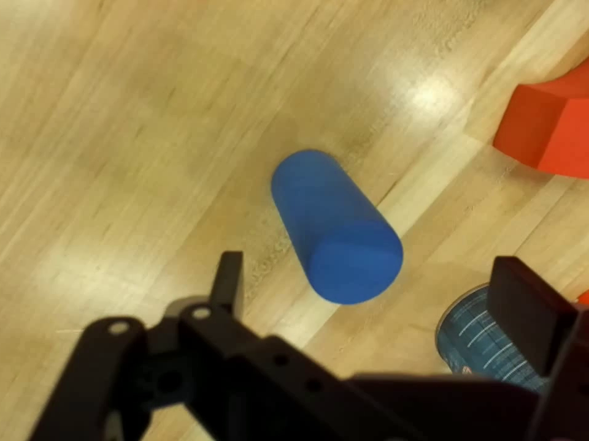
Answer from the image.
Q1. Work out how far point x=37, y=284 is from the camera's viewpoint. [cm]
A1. About 23.1 cm

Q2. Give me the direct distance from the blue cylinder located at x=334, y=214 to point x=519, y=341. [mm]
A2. About 73 mm

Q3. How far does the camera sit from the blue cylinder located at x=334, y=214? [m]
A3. About 0.168 m

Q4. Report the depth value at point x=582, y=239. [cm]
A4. About 28.8 cm

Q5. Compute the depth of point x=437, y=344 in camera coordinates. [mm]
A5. About 304 mm

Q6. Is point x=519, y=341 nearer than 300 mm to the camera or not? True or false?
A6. True

